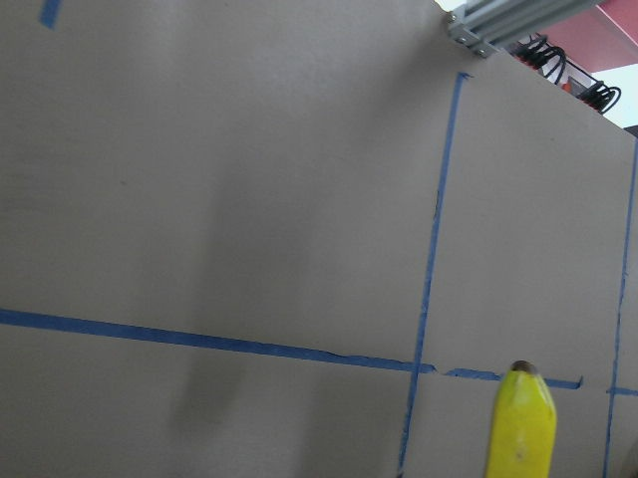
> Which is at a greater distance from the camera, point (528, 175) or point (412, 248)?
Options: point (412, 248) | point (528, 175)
point (528, 175)
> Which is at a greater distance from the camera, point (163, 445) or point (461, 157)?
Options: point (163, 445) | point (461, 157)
point (461, 157)
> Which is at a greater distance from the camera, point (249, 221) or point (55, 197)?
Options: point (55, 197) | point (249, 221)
point (249, 221)
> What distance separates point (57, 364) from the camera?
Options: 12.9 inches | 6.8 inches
12.9 inches
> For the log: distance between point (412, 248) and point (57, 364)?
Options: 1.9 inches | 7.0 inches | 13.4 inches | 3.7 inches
13.4 inches
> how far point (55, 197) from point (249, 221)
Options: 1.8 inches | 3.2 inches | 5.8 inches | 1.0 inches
5.8 inches
